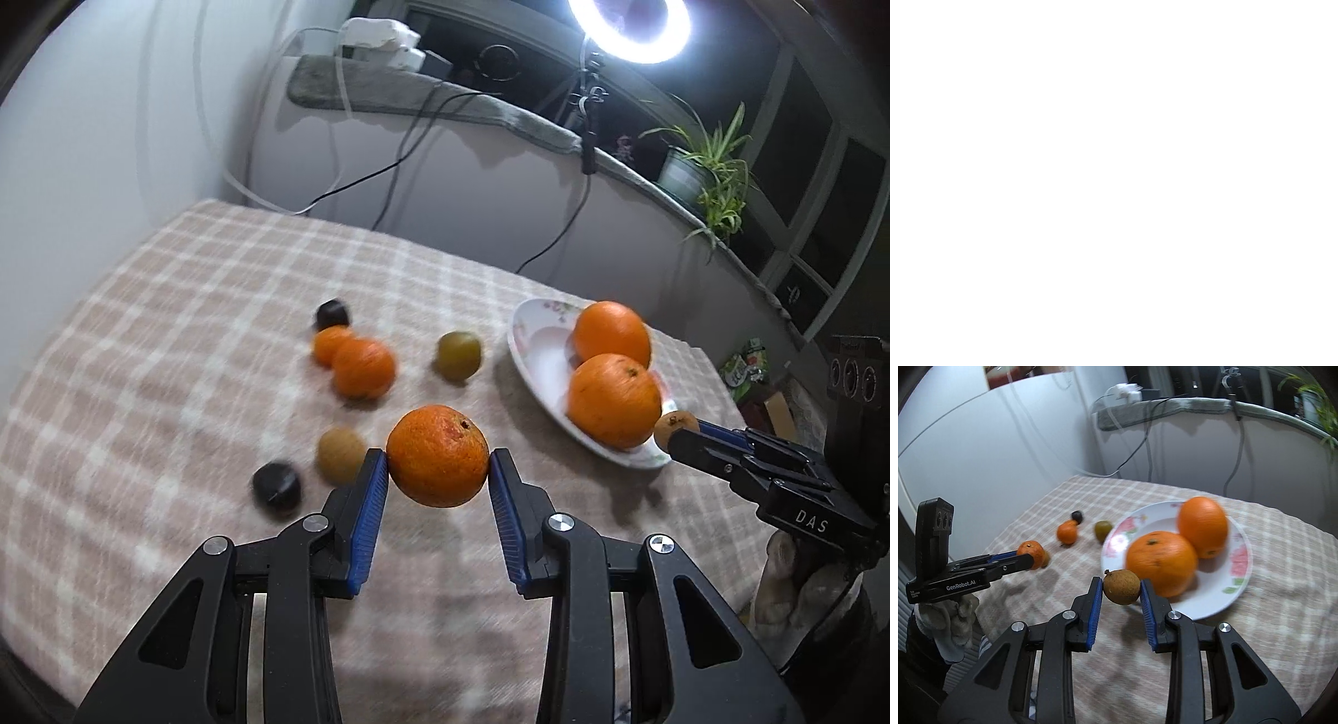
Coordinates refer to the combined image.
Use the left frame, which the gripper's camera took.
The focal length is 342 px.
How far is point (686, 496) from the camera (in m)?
0.226
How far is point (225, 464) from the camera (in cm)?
13.8
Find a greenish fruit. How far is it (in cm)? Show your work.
Pixel: (458, 356)
Edge pixels: (452, 383), (464, 331)
Apparent size = √((464 - 452)² + (383 - 331)²) = 53 px
Real size ≈ 3.6 cm
Distance = focal length × real size / apparent size = 342 × 3.6 / 53 = 23.2 cm
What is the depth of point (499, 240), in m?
0.528
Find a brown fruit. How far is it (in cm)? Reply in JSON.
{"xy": [674, 425], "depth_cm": 15.6}
